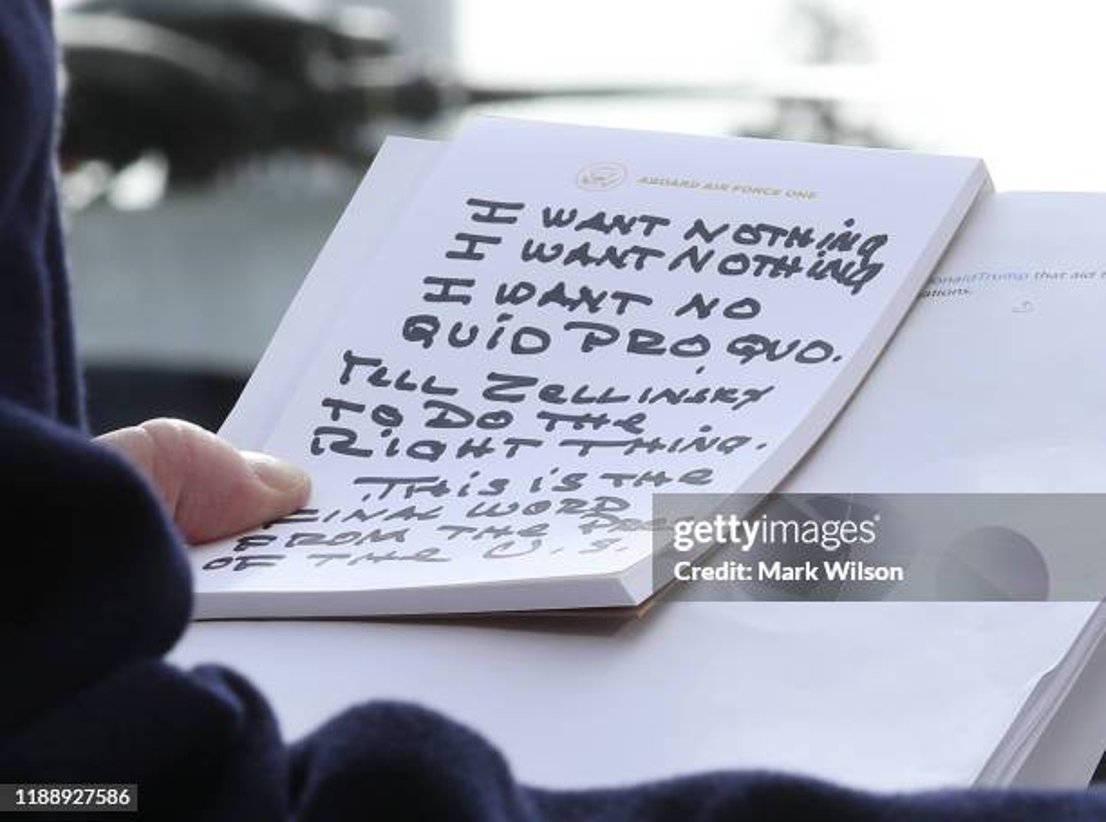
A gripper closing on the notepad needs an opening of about 119 millimetres.
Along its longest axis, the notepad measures 210 millimetres.
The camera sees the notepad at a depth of 687 millimetres.
